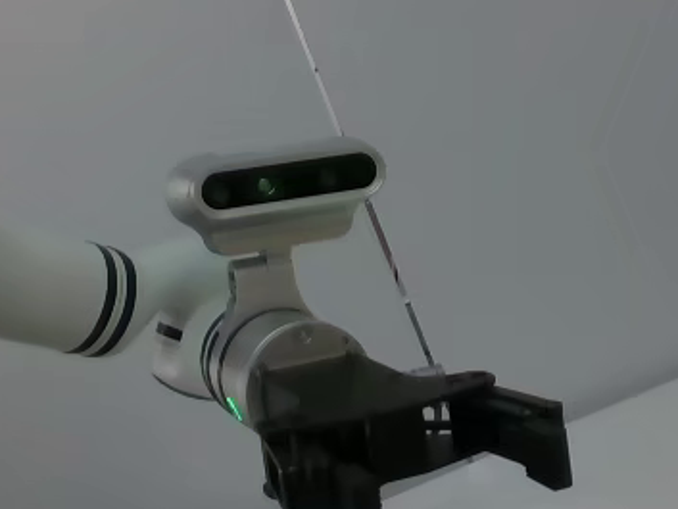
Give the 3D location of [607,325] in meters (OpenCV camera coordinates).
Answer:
(0.207, 0.055, 0.897)

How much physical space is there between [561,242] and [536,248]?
0.020 metres

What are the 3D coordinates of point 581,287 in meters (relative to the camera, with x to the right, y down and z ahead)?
(0.186, 0.025, 0.891)

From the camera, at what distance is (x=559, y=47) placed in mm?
865

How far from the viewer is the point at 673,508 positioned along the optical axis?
67.9 cm

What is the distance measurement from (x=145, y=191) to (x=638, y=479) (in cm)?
39.4

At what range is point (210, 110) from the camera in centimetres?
84.2

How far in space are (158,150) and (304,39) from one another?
0.439 ft

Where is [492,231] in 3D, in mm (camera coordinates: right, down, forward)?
(117, -18, 882)

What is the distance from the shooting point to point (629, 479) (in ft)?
2.445

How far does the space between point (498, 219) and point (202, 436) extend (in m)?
0.275

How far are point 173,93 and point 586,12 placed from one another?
12.21 inches

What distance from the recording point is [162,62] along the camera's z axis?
2.734 ft

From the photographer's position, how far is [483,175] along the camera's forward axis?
2.871 ft

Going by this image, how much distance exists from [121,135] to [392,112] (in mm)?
199

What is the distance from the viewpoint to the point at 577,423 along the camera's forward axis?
887mm

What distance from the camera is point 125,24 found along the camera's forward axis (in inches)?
32.55

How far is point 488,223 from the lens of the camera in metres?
0.880
